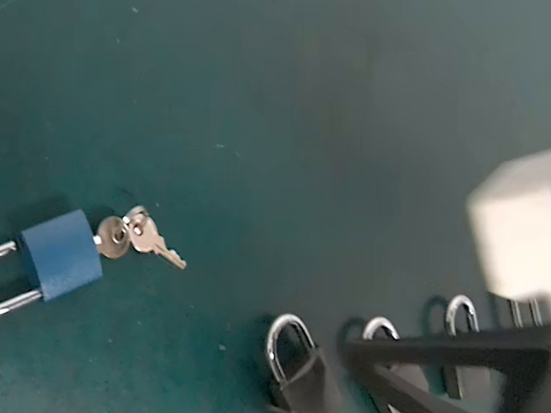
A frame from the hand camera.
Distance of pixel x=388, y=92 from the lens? around 0.338 metres
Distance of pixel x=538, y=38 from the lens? around 0.450 metres
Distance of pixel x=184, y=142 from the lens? around 0.242 metres
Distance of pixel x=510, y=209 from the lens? around 0.158 metres
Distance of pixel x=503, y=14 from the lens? around 0.424 metres
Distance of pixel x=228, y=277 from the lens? around 0.250 metres
